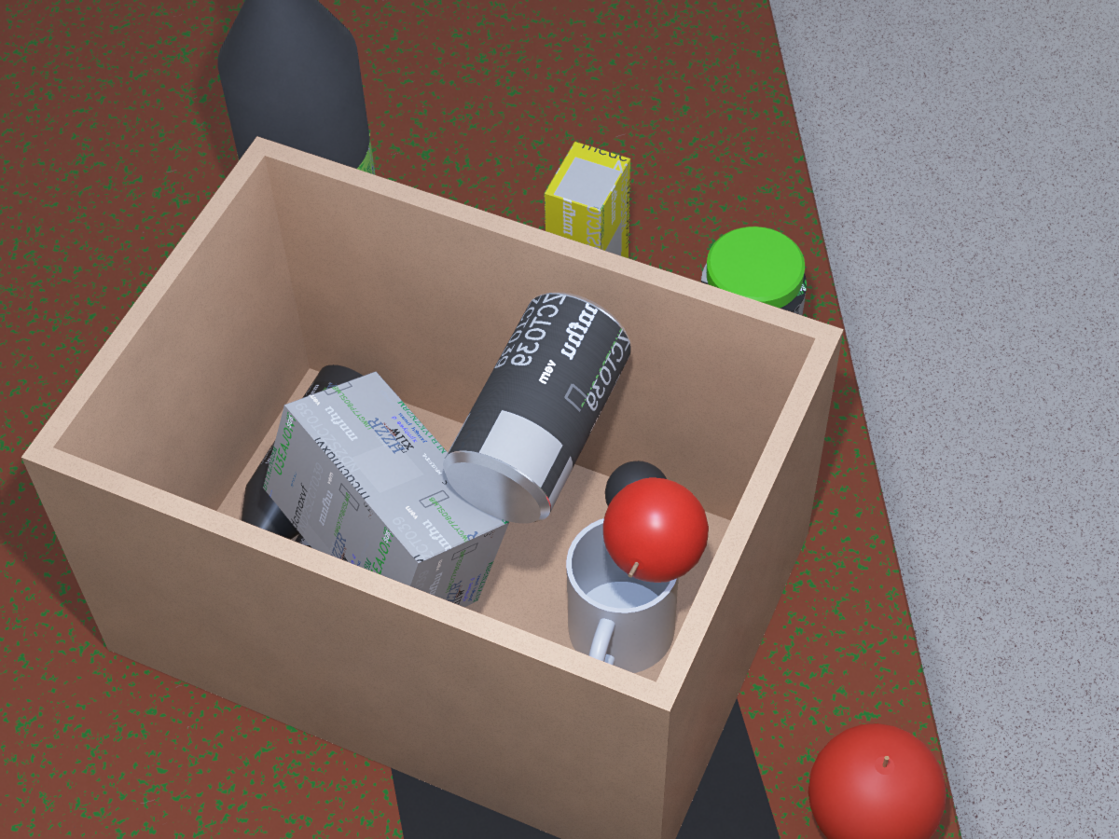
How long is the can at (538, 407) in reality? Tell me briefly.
The actual length of the can at (538, 407) is close to 13.4 centimeters.
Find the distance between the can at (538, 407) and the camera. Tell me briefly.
From the viewpoint of this photo, the can at (538, 407) is 102.8 centimeters away.
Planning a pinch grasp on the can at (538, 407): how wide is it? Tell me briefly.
The width of the can at (538, 407) is 6.5 centimeters.
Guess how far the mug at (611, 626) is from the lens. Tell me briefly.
The mug at (611, 626) is at a depth of 111.8 centimeters.
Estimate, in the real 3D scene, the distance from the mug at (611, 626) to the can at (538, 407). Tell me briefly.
The straight-line distance between the mug at (611, 626) and the can at (538, 407) is 16.4 centimeters.
